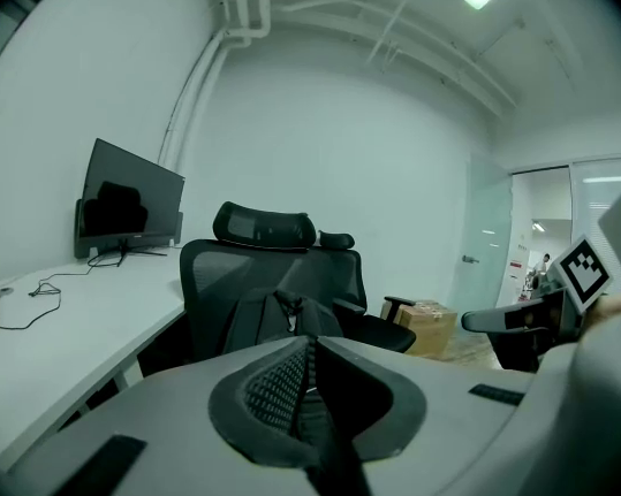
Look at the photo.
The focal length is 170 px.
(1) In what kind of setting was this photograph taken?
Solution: It was taken in an office room with plain pale walls and exposed pipes.
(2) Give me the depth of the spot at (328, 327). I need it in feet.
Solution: 1.5 feet
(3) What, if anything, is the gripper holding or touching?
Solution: Nothing that is clearly visible.
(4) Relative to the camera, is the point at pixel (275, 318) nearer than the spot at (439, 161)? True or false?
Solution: true
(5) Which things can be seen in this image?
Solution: A monitor, cables, a white desk, black office chairs, a cardboard box, a glass door and a black-and-white square marker are visible.
